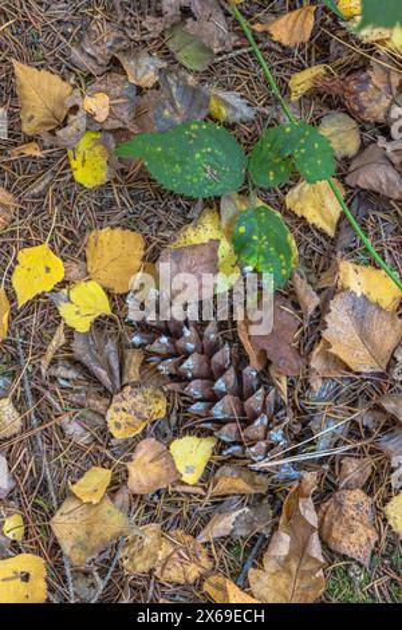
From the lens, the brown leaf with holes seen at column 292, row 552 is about 49.9 centimeters away.
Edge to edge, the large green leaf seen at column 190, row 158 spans 3.9 centimeters.
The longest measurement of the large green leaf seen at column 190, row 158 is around 6.8 centimeters.
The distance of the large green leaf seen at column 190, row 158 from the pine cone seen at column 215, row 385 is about 12.1 centimeters.
